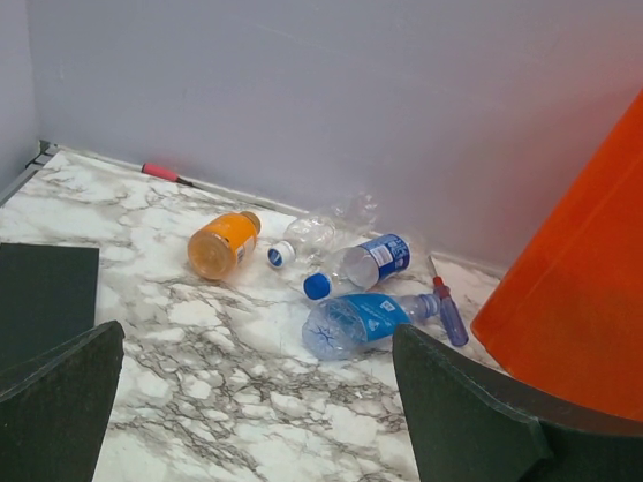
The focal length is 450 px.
Question: Swinging the camera right or left would put the orange bottle at [219, 247] farther from the centre of view. Which is it?
Answer: right

Question: Would the orange bin at [559, 323] be cut away before the middle if you cropped the photo bit by bit from its left side?
Answer: no

Question: Which way does the orange bin at [559, 323] travel if it's shoved inward, toward the photo's middle, left or right?
Answer: left

Question: Which side of the photo is the orange bottle at [219, 247] on, left or right?
Answer: left

